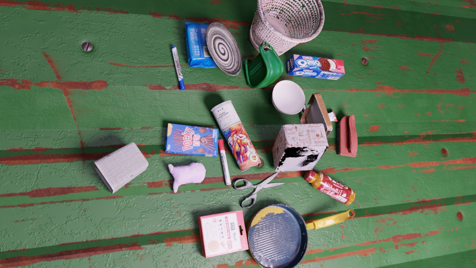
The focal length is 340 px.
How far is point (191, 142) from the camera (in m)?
1.012
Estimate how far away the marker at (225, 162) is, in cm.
104.6
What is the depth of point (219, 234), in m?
0.956
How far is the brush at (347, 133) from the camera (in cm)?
118.4
